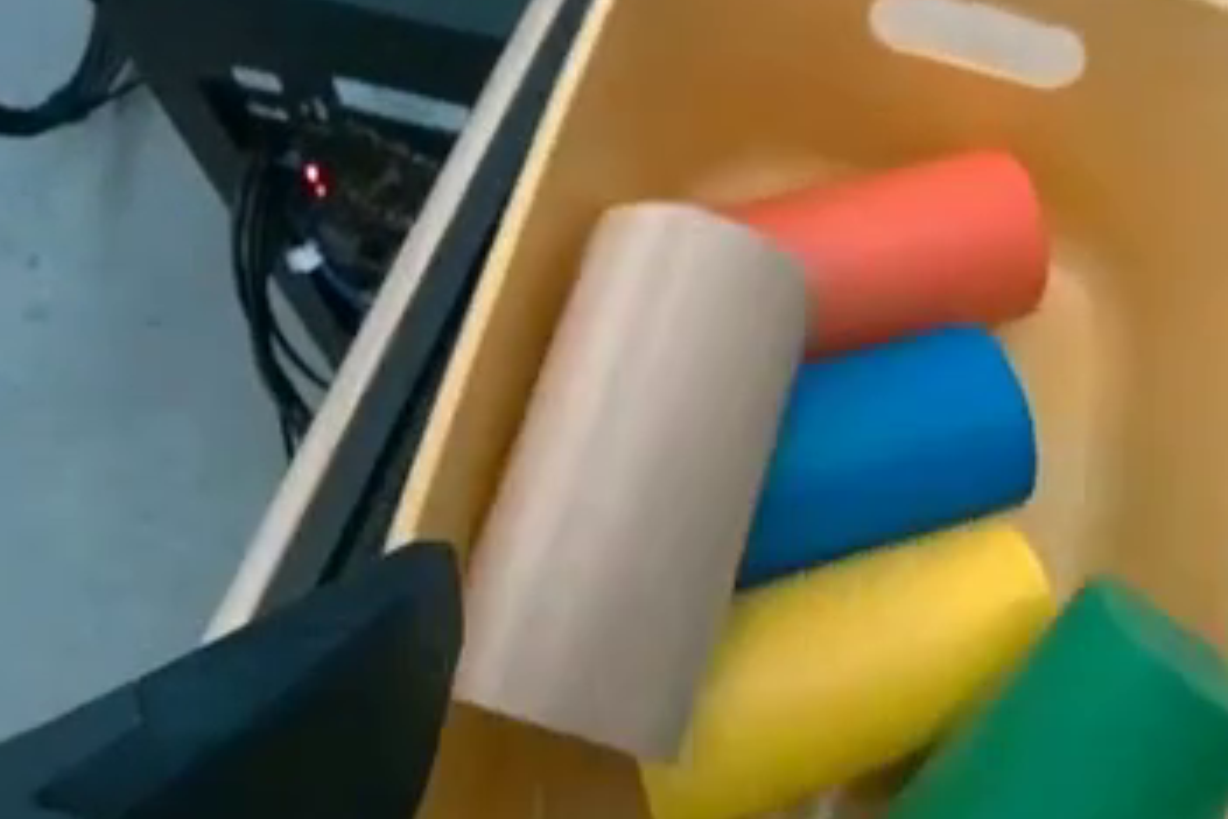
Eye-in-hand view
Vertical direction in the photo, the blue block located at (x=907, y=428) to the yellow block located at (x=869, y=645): down.
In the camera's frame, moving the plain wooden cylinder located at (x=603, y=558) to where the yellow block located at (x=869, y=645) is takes 1.2 in right, 0.6 in down and 1.0 in forward.
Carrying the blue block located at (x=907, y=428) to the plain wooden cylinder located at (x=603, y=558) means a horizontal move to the left in the frame.
